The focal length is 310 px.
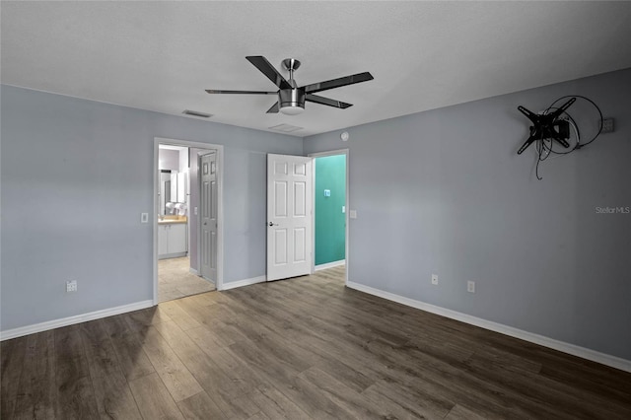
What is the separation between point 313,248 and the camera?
5.75 m

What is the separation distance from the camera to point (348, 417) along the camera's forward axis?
2.07m

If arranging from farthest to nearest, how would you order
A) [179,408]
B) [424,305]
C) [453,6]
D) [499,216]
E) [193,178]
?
1. [193,178]
2. [424,305]
3. [499,216]
4. [179,408]
5. [453,6]

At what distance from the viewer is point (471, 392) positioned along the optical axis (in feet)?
7.66

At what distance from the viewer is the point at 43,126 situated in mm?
3332

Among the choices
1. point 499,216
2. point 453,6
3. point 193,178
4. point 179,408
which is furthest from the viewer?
point 193,178

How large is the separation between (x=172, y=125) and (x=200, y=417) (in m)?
3.57

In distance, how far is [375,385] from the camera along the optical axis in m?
2.41

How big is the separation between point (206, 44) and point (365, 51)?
1.20m

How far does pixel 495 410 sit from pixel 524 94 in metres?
2.96

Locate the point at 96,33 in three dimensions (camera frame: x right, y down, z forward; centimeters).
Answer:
(-153, -123, 214)

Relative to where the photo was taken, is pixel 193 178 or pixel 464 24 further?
pixel 193 178

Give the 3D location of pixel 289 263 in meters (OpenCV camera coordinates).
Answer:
(-0.46, 0.95, 5.44)

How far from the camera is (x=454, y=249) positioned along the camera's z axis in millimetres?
3752

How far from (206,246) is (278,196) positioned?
5.01ft

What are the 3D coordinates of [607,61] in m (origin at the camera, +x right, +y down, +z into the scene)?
(2.39, -1.22, 2.51)

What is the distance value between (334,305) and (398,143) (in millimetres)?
2410

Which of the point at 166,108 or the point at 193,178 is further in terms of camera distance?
the point at 193,178

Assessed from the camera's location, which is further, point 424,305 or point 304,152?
point 304,152

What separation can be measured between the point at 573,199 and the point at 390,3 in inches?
101

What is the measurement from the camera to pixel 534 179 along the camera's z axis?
3.14m

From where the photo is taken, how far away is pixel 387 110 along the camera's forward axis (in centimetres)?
400

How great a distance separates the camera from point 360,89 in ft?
10.5
